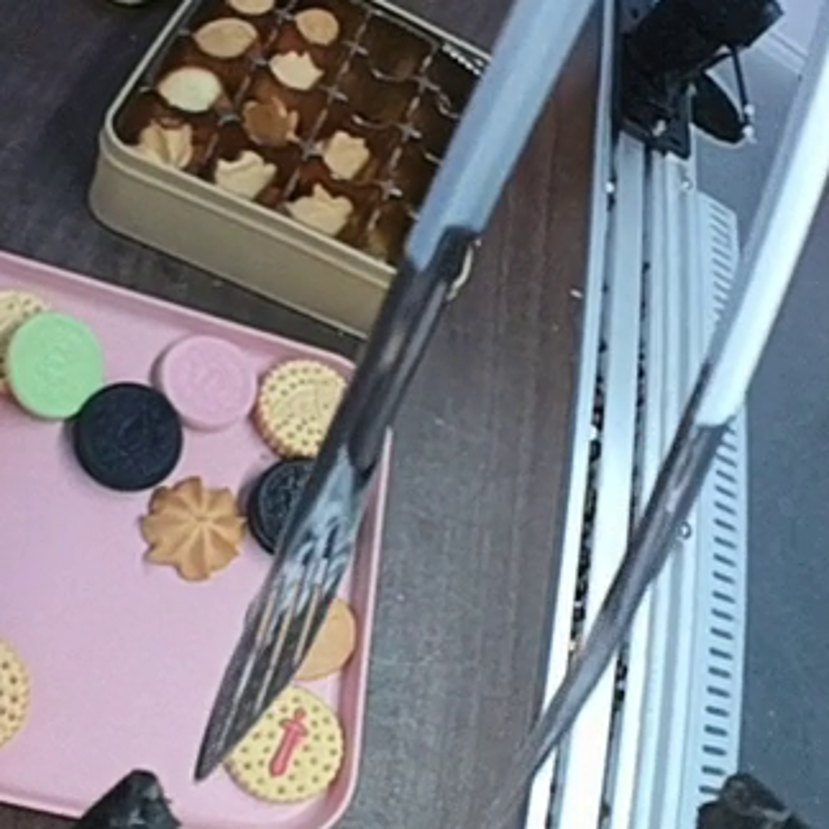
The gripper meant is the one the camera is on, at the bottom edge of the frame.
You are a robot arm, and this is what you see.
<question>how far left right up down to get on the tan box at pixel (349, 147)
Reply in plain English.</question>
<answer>The move is 1.9 inches to the left and 0.8 inches up.</answer>
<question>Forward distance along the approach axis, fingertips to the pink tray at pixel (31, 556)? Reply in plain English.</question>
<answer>I'd say 7.5 inches.</answer>
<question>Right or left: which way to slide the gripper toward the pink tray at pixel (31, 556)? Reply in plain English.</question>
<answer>The answer is left.</answer>
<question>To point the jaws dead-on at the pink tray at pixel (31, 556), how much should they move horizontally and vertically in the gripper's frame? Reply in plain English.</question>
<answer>The sideways and vertical offset from the gripper's axis to the pink tray at pixel (31, 556) is 6.3 inches to the left and 4.1 inches down.</answer>
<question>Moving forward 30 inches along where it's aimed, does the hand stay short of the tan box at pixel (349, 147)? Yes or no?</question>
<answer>No</answer>
